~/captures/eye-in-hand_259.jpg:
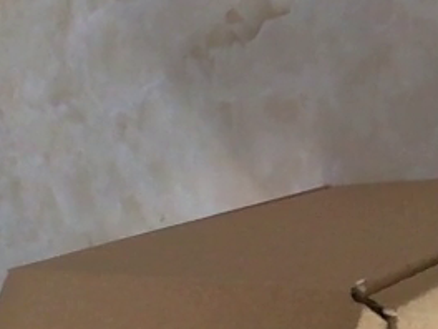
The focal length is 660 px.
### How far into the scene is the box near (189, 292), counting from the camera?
The box near (189, 292) sits about 13.0 centimetres away.

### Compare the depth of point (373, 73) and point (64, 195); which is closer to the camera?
point (373, 73)

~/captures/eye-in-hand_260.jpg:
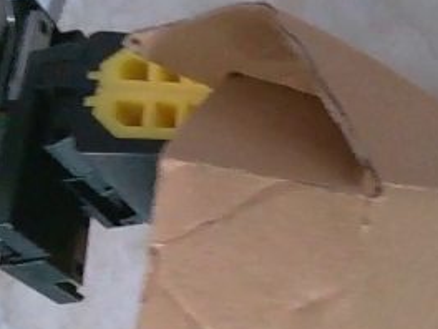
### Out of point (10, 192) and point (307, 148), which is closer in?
Point (307, 148) is nearer the lens.

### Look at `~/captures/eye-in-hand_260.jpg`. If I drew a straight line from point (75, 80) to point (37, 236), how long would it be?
roughly 5.3 centimetres

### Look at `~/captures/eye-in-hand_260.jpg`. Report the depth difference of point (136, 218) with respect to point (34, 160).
by 4.3 centimetres

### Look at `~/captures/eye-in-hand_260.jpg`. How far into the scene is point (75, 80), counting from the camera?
About 22.6 centimetres from the camera.

